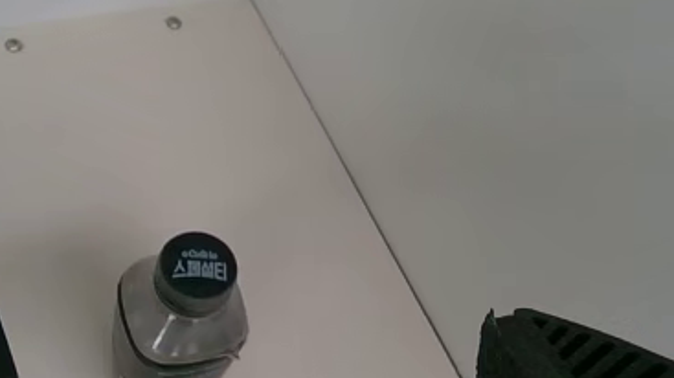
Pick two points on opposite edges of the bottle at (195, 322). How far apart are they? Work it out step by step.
Real size ≈ 7.1 cm
Edges: (114, 322), (247, 322)
Size in the image = 247 − 114 = 133 px
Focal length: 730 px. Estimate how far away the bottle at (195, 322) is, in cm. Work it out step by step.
Distance from the camera = focal length × real size / size in the image = 730 × 7.1 / 133 = 39.0 cm
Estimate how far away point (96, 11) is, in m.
0.619
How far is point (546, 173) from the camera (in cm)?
44.4
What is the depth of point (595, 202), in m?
0.420
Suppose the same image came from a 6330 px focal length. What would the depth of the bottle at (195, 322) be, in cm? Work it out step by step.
Distance from the camera = focal length × real size / size in the image = 6330 × 7.1 / 133 = 337.9 cm
